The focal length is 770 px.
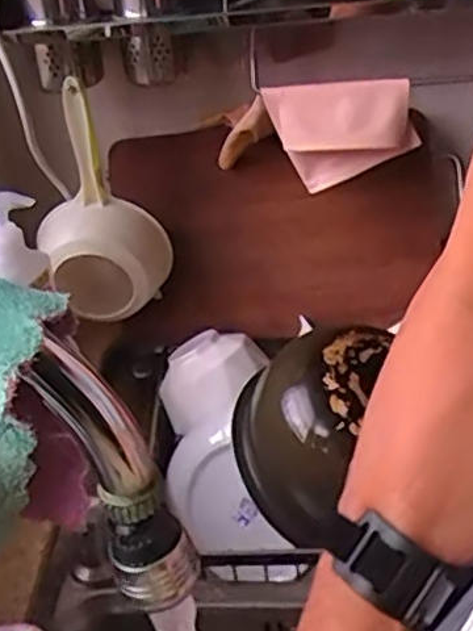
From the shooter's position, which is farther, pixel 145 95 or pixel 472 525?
pixel 145 95

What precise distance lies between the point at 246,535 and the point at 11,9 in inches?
21.08

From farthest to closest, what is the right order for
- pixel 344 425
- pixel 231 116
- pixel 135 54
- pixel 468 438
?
1. pixel 231 116
2. pixel 135 54
3. pixel 344 425
4. pixel 468 438

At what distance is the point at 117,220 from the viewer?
776 mm

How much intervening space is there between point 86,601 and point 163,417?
0.215 metres

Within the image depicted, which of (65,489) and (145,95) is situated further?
(145,95)

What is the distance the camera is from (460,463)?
1.301 feet

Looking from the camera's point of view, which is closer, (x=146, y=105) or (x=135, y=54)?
(x=135, y=54)

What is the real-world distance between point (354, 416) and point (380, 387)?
216mm

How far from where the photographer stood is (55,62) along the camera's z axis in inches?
28.46

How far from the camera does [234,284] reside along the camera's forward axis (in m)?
0.844

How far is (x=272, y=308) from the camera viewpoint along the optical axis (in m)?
0.849

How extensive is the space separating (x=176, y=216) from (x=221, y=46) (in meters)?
0.188

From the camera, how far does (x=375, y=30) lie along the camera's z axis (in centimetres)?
86.6

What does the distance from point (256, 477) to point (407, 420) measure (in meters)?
0.316

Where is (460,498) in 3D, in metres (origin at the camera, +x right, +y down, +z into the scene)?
(0.107, 0.086, 0.398)

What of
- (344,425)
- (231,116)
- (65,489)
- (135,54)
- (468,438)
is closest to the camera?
(65,489)

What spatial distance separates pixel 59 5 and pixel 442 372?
51.8 centimetres

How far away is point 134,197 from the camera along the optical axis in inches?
33.29

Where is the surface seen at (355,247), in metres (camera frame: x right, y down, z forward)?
(0.129, -0.076, 0.852)

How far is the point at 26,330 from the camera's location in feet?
0.847

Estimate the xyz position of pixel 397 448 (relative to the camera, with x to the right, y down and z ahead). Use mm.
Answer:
(79, 65, 404)

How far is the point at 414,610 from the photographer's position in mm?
397
